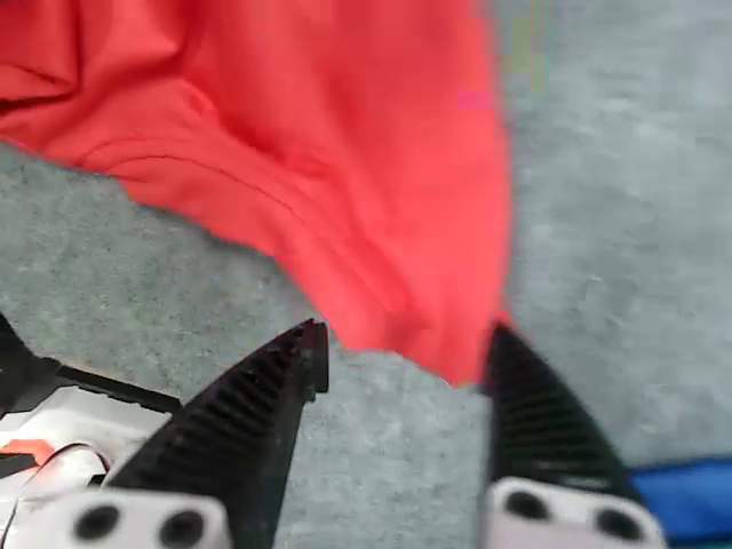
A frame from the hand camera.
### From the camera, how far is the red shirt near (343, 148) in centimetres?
about 18.0 cm

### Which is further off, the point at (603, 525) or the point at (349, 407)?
the point at (349, 407)

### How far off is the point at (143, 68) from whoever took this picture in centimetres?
about 17.0 cm

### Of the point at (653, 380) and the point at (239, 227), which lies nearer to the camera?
the point at (239, 227)

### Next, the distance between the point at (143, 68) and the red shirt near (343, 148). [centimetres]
about 7.0 cm

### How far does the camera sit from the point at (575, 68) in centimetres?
about 17.2 cm

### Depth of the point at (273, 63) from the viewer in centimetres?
about 16.7 cm

